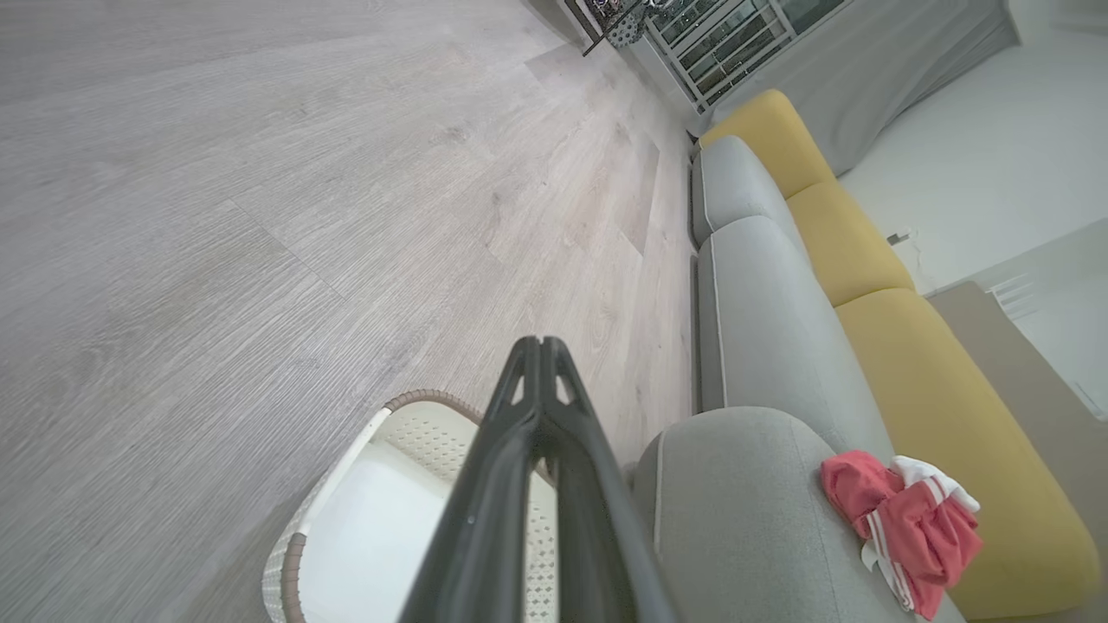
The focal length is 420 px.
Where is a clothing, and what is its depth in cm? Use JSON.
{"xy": [905, 523], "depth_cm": 49.8}
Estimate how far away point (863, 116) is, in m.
3.219
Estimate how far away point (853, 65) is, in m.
3.148
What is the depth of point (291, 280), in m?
0.538
